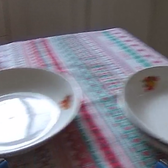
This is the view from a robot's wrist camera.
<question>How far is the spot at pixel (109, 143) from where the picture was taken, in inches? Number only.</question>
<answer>9.8</answer>
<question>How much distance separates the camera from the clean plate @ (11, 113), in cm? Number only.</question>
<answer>29.2</answer>
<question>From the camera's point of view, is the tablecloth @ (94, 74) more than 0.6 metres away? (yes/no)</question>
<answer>No</answer>
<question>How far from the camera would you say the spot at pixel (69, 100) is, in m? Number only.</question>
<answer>0.282</answer>
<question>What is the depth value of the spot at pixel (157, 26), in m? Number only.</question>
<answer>1.154</answer>
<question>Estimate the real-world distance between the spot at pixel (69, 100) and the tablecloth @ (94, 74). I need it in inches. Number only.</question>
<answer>4.7</answer>
